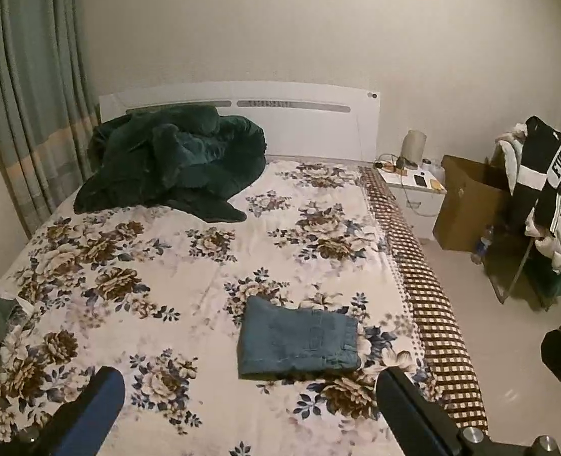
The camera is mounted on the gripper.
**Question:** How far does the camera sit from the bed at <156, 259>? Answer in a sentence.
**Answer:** The camera is separated from the bed at <156, 259> by 101.6 cm.

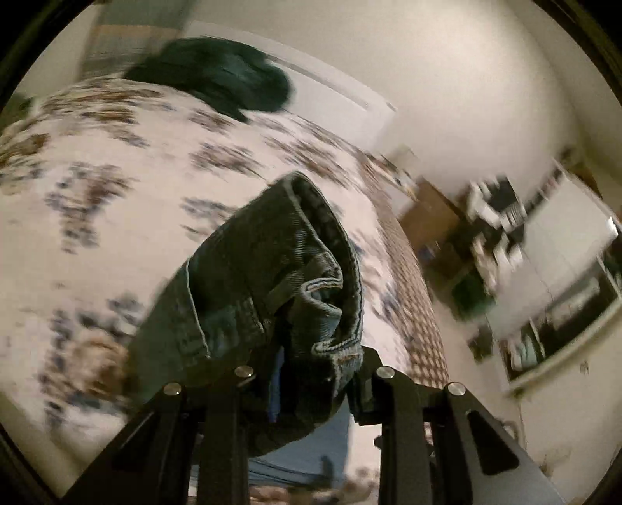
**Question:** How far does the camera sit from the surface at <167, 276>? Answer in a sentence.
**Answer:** The camera is separated from the surface at <167, 276> by 29.2 cm.

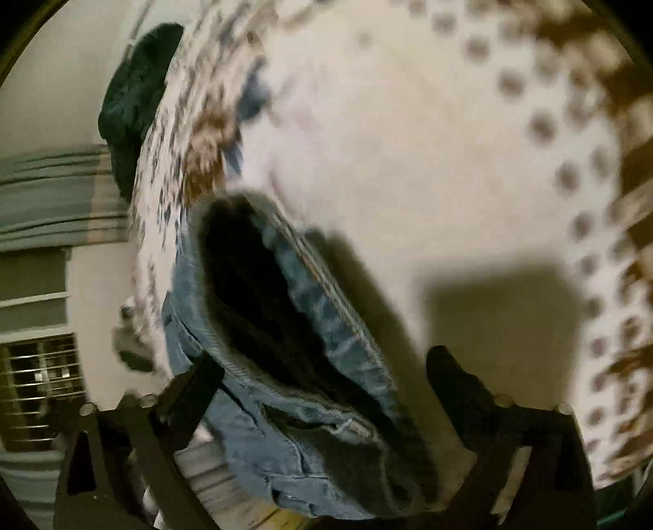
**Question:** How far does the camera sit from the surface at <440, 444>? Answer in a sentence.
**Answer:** The camera is separated from the surface at <440, 444> by 9.2 cm.

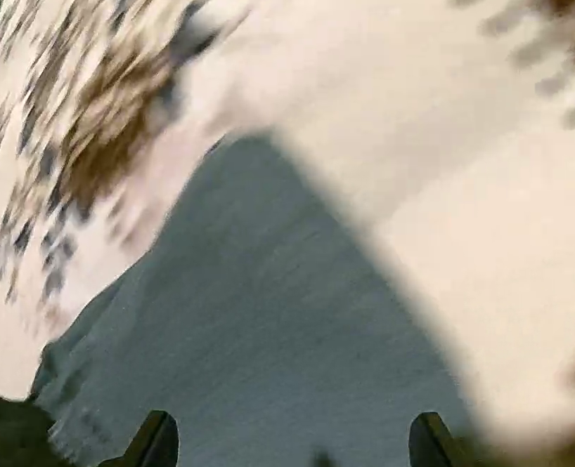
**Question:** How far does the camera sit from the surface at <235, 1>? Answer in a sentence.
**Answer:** The camera is separated from the surface at <235, 1> by 26.2 cm.

